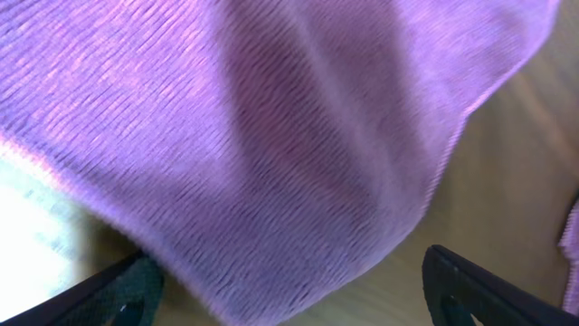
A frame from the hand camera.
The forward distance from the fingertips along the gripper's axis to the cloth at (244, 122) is 2.4 centimetres.
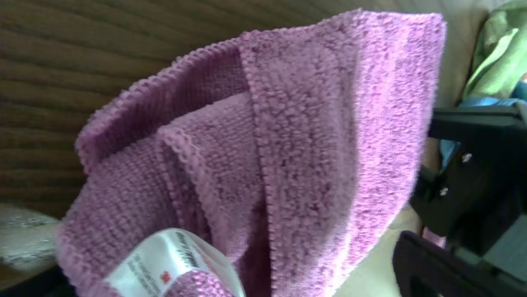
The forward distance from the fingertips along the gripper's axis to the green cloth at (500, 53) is 29.8 centimetres.
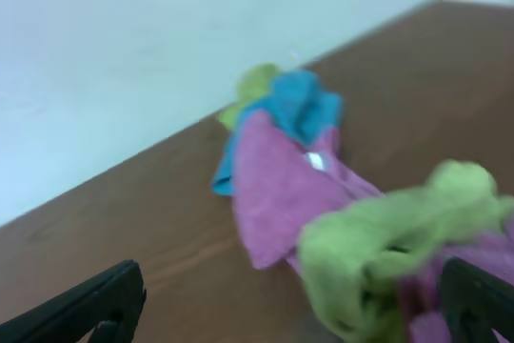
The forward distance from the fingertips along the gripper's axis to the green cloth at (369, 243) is 7.5 centimetres.
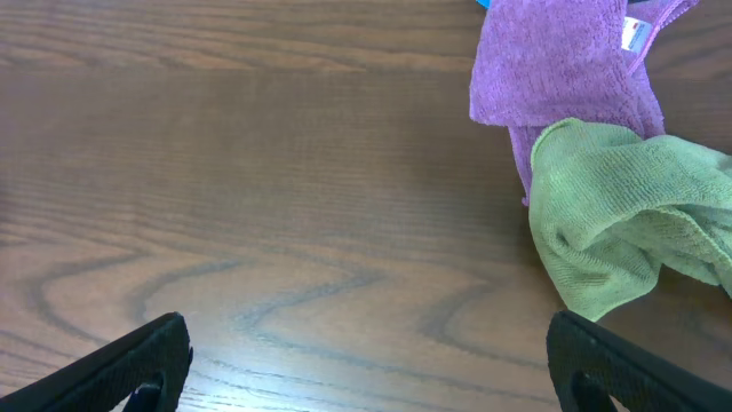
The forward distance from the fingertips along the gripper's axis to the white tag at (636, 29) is 22.9 centimetres.
